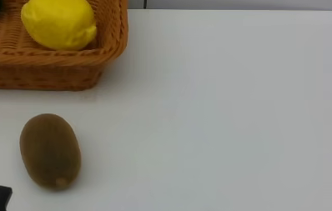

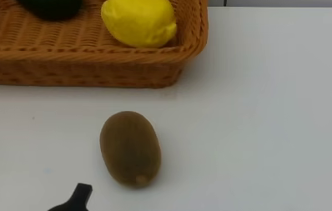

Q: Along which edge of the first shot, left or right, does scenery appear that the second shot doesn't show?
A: right
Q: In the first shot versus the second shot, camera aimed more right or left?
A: right
